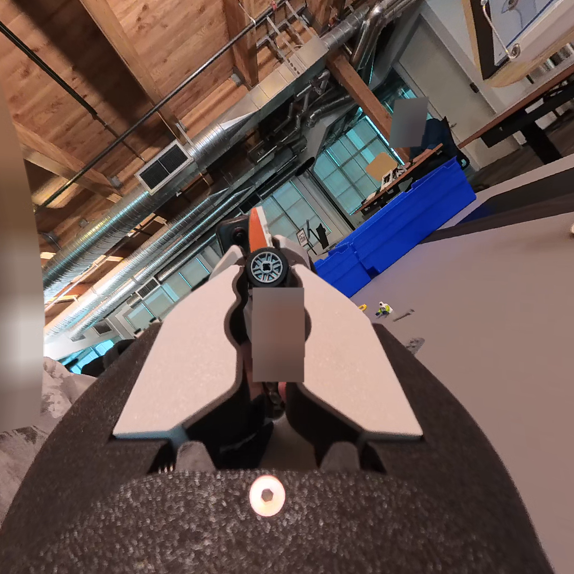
Query: camera to point (359, 286) distance pls
Roughly is fine.
Result: Approximately 0.7 metres.
Query: Find the depth of point (199, 120). Roughly is fine.
Result: Approximately 4.1 metres.
Query: Report the depth value at point (66, 193). Roughly is fine.
Result: Approximately 3.5 metres.
Query: what's the real distance point (66, 193) to point (359, 286)
Roughly is fine.
Result: Approximately 4.2 metres.
Query: What's the spatial distance between point (87, 208) and point (350, 31)? Roughly is fine.
Result: Approximately 4.3 metres.
Query: Assess if point (553, 294) is at a larger distance from the camera than point (350, 31).
Result: No.
Query: Quick one: depth of point (337, 47)? Roughly is fine.
Result: Approximately 3.9 metres.
Query: How far is point (553, 294) located from point (337, 47)? Roughly is fine.
Result: Approximately 4.9 metres.
